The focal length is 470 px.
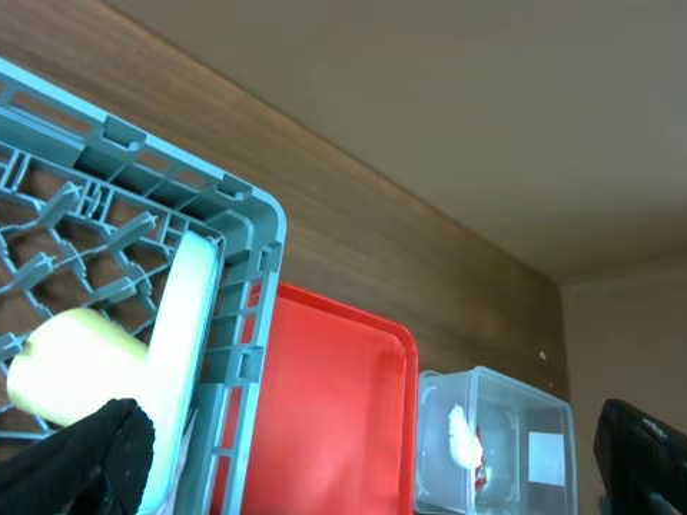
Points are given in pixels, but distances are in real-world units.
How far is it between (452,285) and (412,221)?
5.29 inches

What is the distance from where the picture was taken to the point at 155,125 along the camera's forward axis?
1.537 feet

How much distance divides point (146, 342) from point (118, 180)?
0.141 meters

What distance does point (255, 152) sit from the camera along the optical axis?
1.789 ft

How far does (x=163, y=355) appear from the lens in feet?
0.773

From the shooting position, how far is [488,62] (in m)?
0.471

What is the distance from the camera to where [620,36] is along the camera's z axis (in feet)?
1.397

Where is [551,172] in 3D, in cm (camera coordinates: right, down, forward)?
(29.8, -12.2, 64.5)

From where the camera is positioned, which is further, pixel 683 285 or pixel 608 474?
pixel 683 285

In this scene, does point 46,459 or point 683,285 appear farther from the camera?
point 683,285

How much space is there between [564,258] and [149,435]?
37.85 inches

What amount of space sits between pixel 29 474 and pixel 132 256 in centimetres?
38.2

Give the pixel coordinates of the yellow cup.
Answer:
(70, 368)

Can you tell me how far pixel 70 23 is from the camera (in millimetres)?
433

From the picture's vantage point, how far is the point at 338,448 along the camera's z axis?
0.533m

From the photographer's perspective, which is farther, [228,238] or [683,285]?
[683,285]

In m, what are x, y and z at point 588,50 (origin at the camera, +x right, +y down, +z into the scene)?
(0.245, -0.207, 0.445)

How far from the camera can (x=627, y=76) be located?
46.9cm
